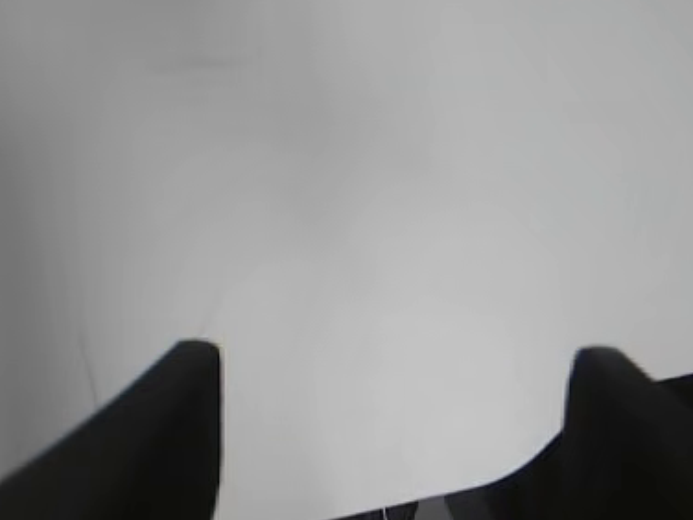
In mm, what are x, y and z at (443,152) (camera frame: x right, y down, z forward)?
(38, -43, 355)

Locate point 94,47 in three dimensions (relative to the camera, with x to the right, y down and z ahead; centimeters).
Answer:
(-9.7, -8.2, 35.0)

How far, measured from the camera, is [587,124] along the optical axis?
354 mm

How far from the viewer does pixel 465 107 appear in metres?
0.353

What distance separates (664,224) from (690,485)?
291 millimetres

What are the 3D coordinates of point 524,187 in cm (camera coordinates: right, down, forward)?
(7.1, -2.9, 35.6)

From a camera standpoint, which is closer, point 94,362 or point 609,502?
point 609,502

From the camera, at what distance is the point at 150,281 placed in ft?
1.176

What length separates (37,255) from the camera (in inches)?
14.05

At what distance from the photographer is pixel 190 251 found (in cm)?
35.8

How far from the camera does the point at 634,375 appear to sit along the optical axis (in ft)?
0.358

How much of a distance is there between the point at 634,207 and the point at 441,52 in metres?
0.099

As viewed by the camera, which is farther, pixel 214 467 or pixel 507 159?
pixel 507 159

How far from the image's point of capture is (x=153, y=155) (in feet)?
1.162

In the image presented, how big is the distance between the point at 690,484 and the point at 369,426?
0.932 ft

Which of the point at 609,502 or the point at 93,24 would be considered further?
the point at 93,24

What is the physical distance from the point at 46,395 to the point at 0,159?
0.093m

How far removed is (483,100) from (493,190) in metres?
0.036

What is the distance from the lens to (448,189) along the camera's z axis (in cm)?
35.6

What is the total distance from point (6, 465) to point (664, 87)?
0.296m

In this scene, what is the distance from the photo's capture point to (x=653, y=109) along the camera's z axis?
35.3 centimetres
